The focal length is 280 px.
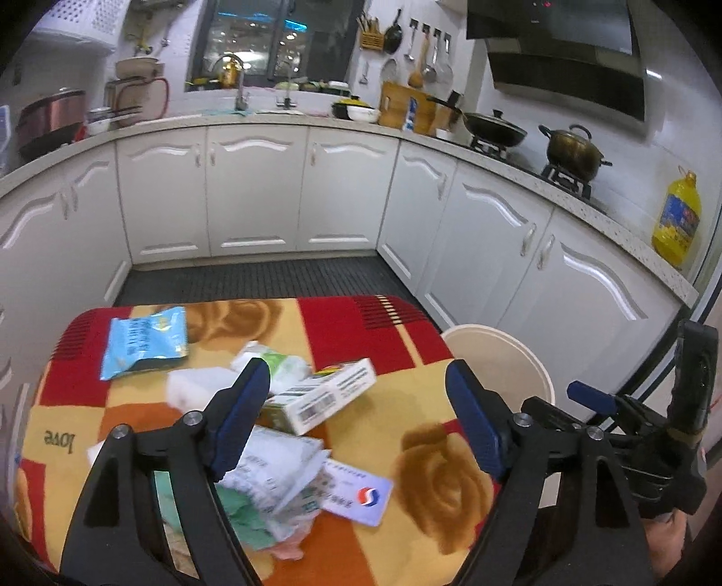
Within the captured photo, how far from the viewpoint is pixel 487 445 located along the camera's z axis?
0.070 meters

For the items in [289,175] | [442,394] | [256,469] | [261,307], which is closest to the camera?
[256,469]

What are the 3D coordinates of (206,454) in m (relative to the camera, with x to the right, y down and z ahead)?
(-0.042, 0.045, 0.060)

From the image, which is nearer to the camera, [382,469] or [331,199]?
[382,469]

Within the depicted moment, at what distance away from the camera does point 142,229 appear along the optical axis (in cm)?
101.7

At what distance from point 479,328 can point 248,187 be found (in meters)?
1.105

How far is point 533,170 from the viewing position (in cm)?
108.9

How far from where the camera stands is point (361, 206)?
4.578 feet

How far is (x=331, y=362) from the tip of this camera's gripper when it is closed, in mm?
195

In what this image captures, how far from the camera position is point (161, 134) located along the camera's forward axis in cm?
80.4

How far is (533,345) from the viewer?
69.6cm

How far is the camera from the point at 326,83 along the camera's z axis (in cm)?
138.8

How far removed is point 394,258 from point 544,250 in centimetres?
85.0

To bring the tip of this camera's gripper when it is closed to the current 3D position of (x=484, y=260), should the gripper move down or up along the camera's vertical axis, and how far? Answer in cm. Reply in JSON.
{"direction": "up", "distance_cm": 15.2}

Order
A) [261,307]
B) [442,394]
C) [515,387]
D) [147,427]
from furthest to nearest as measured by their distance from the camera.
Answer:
[515,387]
[261,307]
[442,394]
[147,427]

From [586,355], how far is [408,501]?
63.6 cm

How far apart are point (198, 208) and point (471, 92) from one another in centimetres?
166.3

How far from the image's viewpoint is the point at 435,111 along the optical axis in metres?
1.392

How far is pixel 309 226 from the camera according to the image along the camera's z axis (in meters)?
1.366

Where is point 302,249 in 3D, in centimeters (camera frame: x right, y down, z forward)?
(-29.1, -24.1, 143.0)

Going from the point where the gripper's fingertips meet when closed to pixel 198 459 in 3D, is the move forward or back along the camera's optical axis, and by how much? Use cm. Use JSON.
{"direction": "back", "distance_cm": 7.5}

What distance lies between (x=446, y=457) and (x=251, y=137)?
4.103ft

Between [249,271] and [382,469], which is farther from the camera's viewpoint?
[249,271]

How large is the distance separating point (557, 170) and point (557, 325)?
553 millimetres

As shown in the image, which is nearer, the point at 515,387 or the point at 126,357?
the point at 126,357

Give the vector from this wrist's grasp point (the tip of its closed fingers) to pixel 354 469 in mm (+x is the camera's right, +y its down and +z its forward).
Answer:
(-2, 112, 71)

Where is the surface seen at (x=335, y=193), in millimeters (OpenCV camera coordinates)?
(-110, -499, 1300)
